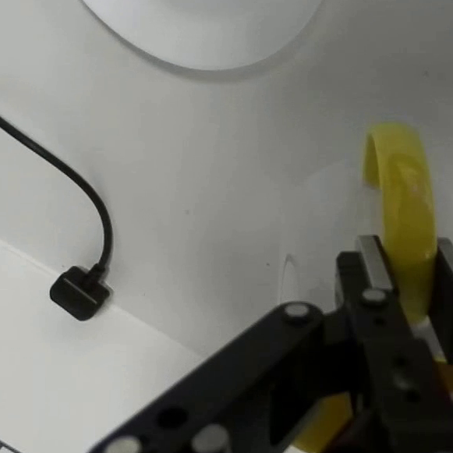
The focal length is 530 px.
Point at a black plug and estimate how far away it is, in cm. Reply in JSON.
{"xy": [79, 293], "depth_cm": 52.5}
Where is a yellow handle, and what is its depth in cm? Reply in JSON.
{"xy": [395, 164], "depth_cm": 16.5}
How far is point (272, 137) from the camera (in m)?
0.370
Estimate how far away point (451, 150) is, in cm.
32.6
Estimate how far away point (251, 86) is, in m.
0.351
